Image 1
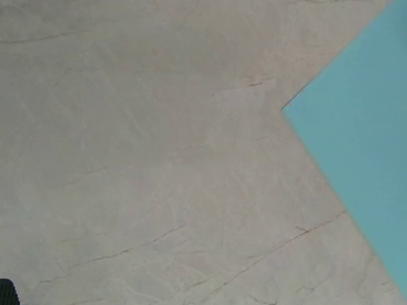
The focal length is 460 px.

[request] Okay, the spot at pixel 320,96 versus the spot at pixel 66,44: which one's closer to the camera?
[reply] That's the spot at pixel 66,44.
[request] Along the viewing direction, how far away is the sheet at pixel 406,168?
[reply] 283 mm or so.
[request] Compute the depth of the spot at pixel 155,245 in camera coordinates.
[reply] Close to 199 mm.
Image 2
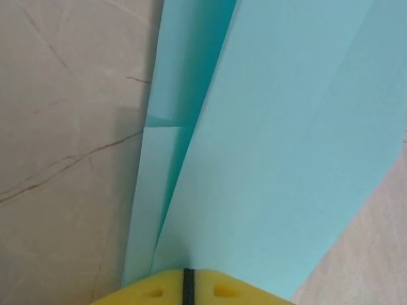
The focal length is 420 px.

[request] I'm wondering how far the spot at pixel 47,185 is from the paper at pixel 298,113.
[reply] ~65 mm
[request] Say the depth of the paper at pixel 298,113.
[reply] Around 108 mm.
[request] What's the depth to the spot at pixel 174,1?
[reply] Looks like 82 mm.
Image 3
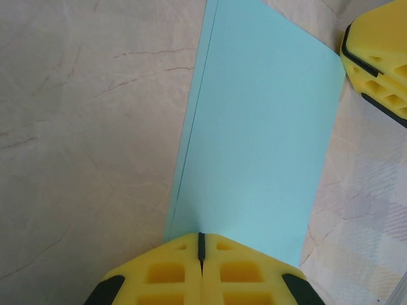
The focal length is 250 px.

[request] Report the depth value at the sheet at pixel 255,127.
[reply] Somewhere near 99 mm.
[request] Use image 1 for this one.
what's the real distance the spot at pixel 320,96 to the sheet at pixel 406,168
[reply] Looks like 80 mm.
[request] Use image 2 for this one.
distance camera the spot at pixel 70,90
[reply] Its depth is about 73 mm.
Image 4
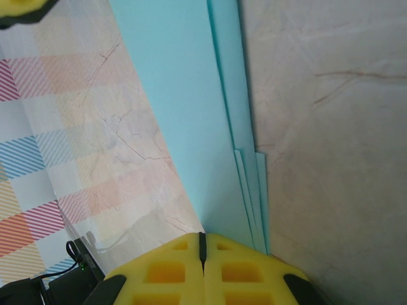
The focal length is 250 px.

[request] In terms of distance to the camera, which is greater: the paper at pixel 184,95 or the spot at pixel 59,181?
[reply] The spot at pixel 59,181 is deeper.
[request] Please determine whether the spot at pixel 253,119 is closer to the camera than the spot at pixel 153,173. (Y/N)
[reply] Y
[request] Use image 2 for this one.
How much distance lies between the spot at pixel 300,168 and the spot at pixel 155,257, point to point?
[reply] Straight line: 46 mm.
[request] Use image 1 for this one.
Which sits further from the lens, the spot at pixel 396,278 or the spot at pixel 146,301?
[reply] The spot at pixel 396,278 sits farther back.
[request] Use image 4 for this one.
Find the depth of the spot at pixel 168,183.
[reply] It's 108 mm away.
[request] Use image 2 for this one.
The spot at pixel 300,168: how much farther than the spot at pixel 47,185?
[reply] The spot at pixel 300,168 is farther by 39 mm.
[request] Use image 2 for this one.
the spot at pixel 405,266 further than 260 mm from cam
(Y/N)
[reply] N
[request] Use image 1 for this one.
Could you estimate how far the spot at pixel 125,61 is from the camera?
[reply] About 201 mm from the camera.
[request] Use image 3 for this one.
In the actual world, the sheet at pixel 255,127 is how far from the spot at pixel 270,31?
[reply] Best guess: 36 mm.
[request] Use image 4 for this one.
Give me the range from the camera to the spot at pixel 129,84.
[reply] The spot at pixel 129,84 sits about 108 mm away.
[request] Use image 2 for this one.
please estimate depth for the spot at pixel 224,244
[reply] Around 100 mm.
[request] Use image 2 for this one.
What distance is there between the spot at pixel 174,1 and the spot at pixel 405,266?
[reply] Looks like 131 mm.
